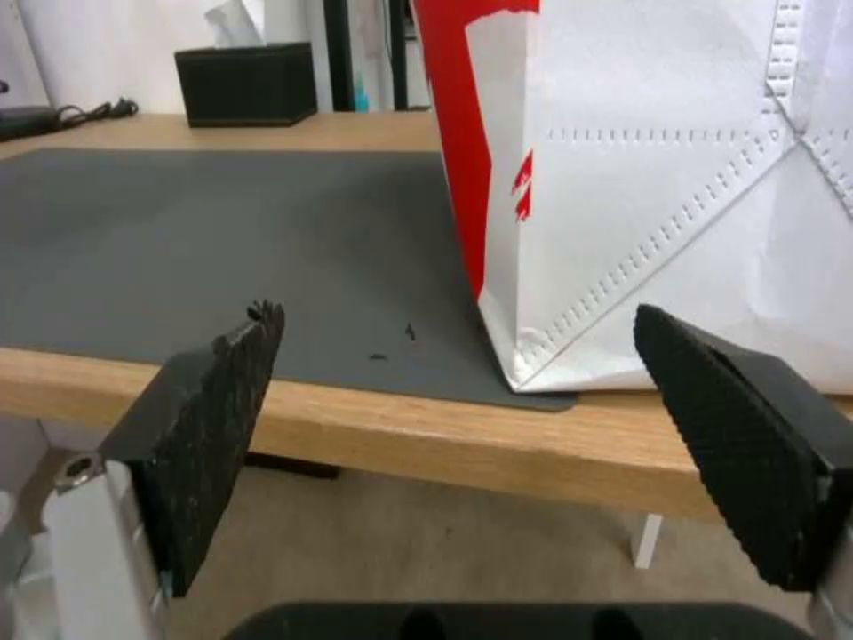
What is the true length of the black tissue box, not its size in pixels?
roughly 227 millimetres
How far from the bag at (x=644, y=149) is the black tissue box at (x=250, y=85)?
roughly 721 millimetres
